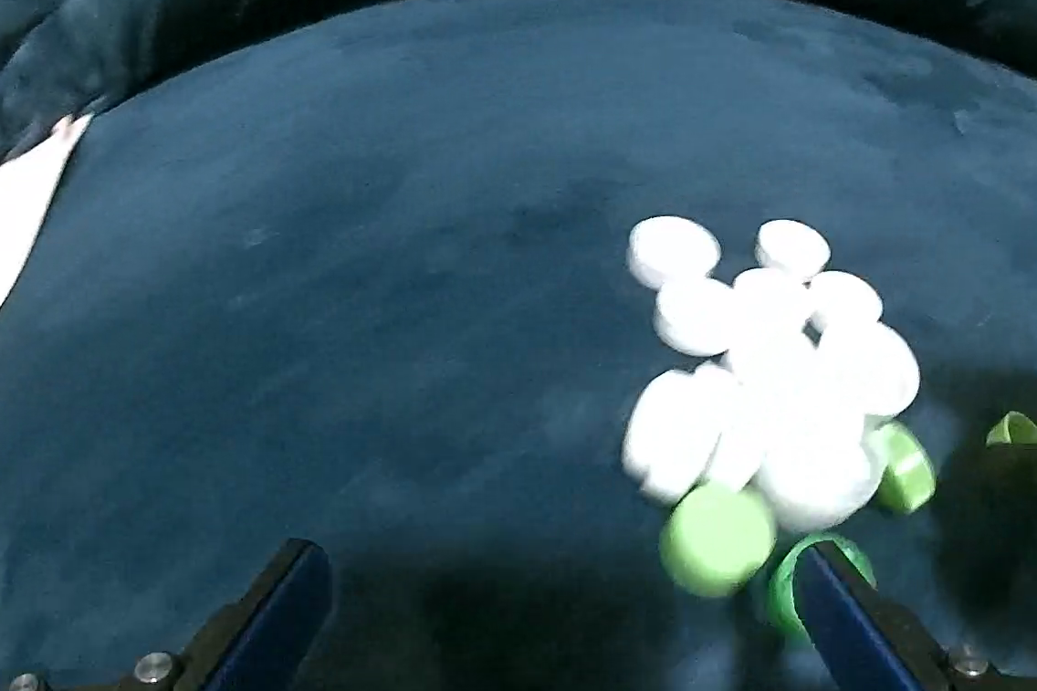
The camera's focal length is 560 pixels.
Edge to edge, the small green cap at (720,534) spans 3.3 centimetres.
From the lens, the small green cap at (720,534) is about 14.1 centimetres away.
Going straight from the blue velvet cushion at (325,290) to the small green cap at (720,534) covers 16.1 centimetres.
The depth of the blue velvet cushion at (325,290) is 19.5 centimetres.
